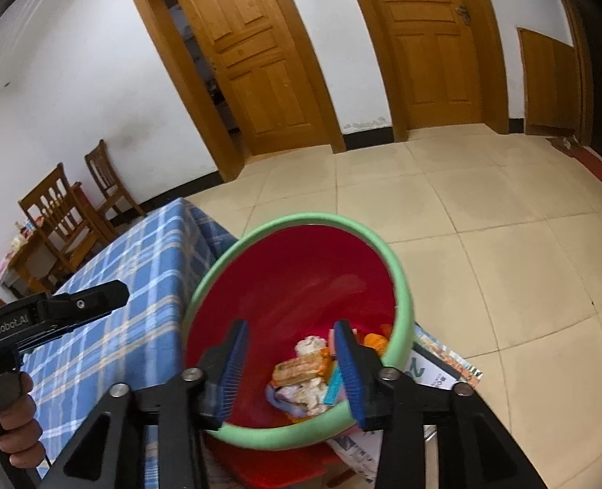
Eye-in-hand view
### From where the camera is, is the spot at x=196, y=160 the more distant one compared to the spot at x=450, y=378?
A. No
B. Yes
B.

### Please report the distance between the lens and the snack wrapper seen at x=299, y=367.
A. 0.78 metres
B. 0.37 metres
B.

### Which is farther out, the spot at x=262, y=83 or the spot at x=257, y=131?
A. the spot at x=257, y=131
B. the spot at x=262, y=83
A.

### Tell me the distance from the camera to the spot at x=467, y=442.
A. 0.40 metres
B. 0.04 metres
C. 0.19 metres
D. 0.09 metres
B.

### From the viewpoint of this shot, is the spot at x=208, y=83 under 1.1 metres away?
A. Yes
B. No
B.

